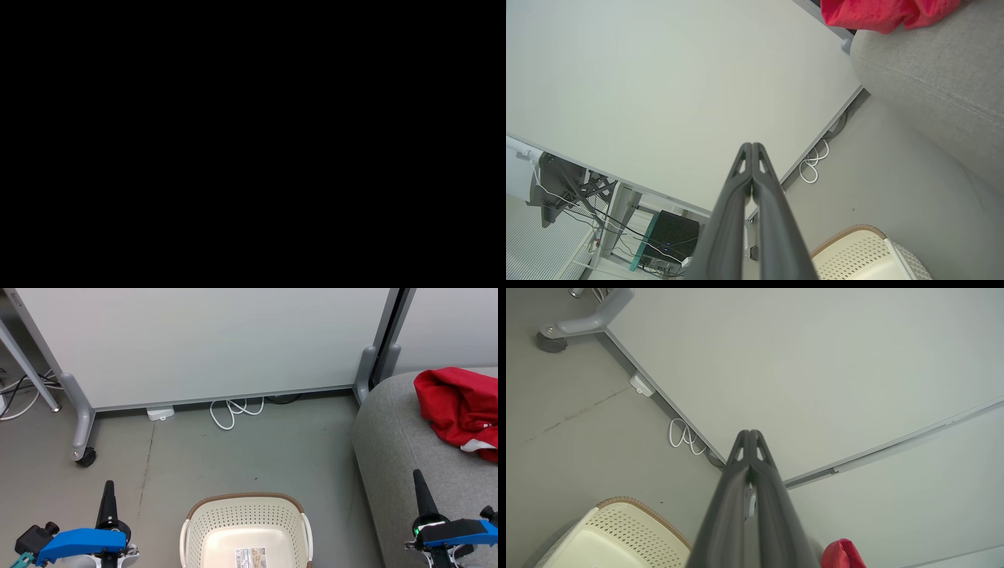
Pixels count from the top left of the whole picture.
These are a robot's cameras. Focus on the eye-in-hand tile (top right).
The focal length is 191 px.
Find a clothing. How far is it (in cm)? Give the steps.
Position in the image: (879, 14)
Opposite edges: (822, 16), (944, 16)
Apparent span = 944 - 822 = 122 px
Physical span ~ 14.7 cm
Depth = focal length * physical span / apparent span = 191 * 14.7 / 122 = 23.0 cm
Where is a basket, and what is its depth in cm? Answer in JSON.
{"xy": [856, 248], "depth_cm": 44.8}
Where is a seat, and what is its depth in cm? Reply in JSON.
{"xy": [937, 77], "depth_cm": 20.1}
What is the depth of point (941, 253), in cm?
37.3
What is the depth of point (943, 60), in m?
0.196
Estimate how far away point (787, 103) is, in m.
0.734
